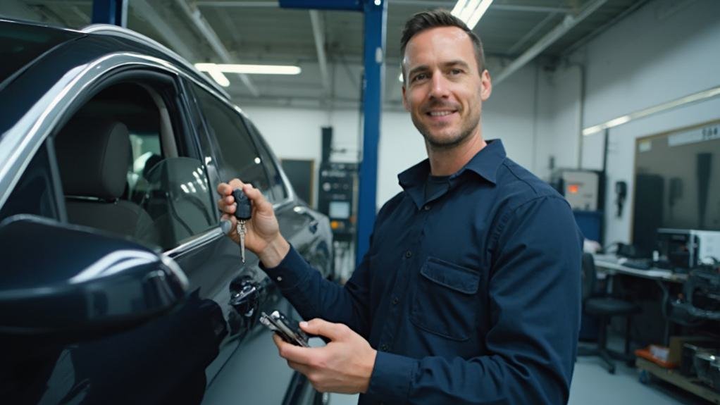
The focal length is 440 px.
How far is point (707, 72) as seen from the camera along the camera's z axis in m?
5.21

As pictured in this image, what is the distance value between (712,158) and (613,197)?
7.15 feet

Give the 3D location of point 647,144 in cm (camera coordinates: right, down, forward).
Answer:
(399, -81, 616)

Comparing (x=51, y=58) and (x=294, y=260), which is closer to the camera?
(x=51, y=58)

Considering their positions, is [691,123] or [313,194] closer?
[691,123]

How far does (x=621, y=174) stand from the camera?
6918 mm

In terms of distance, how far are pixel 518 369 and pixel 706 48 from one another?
20.3 ft

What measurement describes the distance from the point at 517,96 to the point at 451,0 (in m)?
4.14

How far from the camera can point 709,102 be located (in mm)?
5137

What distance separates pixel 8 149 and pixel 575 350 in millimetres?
1133

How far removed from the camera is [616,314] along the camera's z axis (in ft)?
14.7

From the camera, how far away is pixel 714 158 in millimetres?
4852

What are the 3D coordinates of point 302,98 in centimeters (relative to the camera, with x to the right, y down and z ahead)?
(-133, -241, 1026)

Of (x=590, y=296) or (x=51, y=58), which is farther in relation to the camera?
(x=590, y=296)

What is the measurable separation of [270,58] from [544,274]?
961 centimetres

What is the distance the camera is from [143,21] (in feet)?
9.46

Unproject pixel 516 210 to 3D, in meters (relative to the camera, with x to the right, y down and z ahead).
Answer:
(0.36, 0.02, 1.03)

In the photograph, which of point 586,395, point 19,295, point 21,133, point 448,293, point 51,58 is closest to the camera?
point 19,295

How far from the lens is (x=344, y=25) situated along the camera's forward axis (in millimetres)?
8266

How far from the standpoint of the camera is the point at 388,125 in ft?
33.0

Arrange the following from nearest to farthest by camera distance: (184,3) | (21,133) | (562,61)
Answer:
(21,133), (184,3), (562,61)

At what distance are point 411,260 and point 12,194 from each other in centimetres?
85

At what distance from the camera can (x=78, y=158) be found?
0.98 meters
